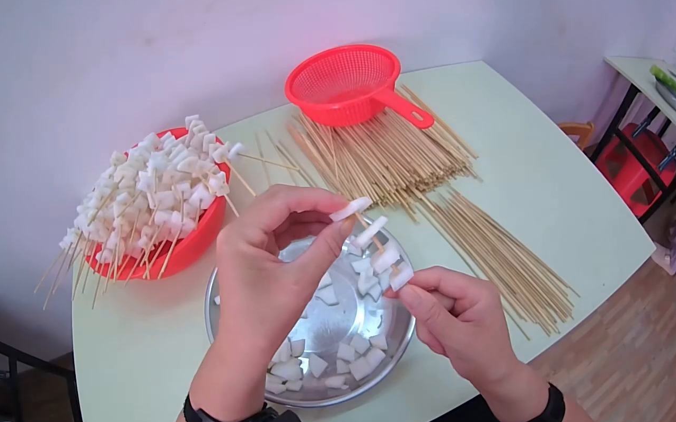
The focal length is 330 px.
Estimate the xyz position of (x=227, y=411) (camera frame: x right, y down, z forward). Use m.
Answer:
(-0.081, 0.141, 0.192)

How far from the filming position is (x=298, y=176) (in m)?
0.501

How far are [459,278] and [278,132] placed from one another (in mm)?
443

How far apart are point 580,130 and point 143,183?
126.5cm

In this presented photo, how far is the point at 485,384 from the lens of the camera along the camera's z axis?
0.212 m

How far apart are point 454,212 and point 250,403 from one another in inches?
14.44

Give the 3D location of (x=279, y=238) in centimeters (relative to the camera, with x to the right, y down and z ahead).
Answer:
(-4.3, 2.0, 23.5)

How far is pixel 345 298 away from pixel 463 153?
312 mm

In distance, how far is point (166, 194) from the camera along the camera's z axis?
0.365 m

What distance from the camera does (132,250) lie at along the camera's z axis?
1.201ft

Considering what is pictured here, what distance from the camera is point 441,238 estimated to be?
43.0 cm

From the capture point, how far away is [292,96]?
19.69 inches

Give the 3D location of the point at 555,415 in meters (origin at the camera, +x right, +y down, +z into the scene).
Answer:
(0.207, 0.191, 0.213)

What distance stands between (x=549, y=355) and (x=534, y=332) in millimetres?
836

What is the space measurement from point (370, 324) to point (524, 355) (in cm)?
20.0

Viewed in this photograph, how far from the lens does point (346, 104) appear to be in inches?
18.56

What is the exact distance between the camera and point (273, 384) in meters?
0.311

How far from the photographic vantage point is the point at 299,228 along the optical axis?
0.239 metres
